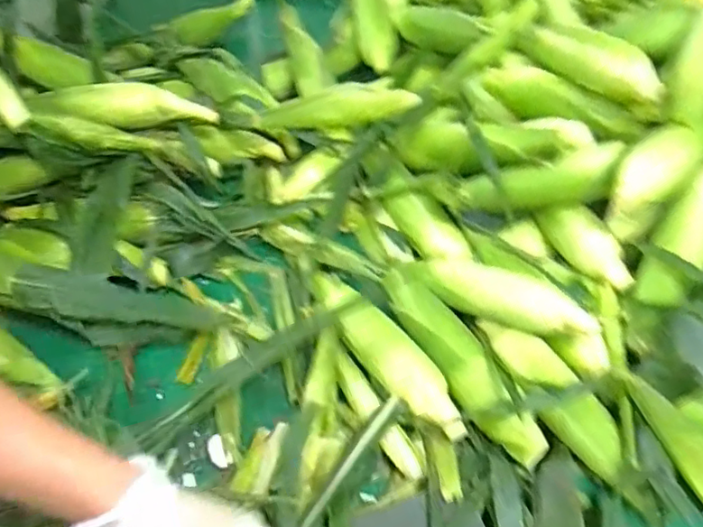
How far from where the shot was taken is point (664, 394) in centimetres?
53.8

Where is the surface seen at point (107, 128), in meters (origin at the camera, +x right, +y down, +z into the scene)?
(-0.287, -0.159, 0.679)

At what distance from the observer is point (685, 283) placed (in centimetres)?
56.6

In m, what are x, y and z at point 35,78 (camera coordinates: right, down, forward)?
(-0.406, -0.239, 0.741)

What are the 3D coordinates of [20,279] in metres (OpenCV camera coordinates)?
(-0.337, 0.016, 0.587)

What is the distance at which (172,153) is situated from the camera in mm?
710

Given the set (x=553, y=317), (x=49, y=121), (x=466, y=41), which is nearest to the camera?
(x=553, y=317)

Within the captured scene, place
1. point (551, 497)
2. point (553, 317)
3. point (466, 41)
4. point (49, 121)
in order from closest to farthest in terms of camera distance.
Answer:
point (551, 497) < point (553, 317) < point (49, 121) < point (466, 41)

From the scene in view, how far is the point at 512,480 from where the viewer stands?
50.8 centimetres

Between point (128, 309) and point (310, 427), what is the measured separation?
227 millimetres

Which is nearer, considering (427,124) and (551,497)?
(551,497)

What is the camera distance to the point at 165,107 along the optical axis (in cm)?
68.9

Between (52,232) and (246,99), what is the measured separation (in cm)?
28.8

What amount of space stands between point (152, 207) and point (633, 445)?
0.572m

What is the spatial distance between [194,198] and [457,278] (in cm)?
32.3

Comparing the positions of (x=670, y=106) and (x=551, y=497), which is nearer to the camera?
(x=551, y=497)

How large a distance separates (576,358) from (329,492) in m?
0.275

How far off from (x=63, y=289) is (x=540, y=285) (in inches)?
19.11

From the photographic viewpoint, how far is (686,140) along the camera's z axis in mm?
584

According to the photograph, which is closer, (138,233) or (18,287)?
(18,287)

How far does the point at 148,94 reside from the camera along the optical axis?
2.217ft

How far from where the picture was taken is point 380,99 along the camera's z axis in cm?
72.0

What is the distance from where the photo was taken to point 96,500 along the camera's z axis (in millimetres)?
328
